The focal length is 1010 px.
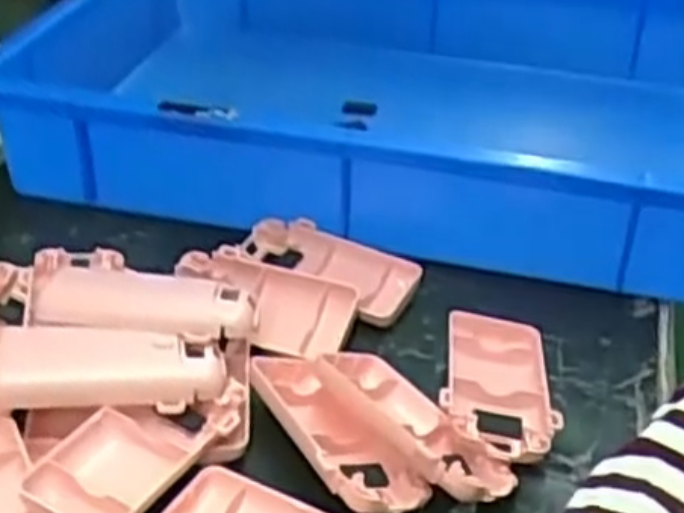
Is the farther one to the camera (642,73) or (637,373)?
(642,73)

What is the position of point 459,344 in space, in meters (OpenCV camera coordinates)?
(0.056, 0.042, 0.485)

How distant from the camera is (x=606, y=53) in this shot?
2.468 feet

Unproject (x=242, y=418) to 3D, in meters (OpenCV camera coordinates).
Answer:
(-0.041, 0.068, 0.427)

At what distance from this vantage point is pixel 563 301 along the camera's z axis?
536mm

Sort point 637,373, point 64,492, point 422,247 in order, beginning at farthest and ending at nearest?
point 422,247, point 637,373, point 64,492

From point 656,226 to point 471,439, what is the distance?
15.5 centimetres

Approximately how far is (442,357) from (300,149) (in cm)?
12.8

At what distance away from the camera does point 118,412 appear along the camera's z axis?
1.373 feet

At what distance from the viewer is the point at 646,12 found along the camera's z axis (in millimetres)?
733

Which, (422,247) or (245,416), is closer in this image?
(245,416)

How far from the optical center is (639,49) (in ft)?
2.448

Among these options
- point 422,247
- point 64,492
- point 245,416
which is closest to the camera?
point 64,492

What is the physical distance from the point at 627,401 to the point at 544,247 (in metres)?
0.096

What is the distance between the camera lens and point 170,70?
744 mm

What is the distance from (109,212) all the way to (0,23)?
1.336 ft

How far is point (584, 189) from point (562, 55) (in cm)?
30.1

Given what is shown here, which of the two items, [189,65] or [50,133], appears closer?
[50,133]

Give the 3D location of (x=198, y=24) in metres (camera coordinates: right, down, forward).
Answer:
(-0.108, -0.175, 0.766)

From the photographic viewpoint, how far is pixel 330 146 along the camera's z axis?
0.510 meters

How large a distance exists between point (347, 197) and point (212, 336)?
0.429 ft

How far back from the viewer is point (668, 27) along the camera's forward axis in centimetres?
73.4

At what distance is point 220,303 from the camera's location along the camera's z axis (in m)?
0.453
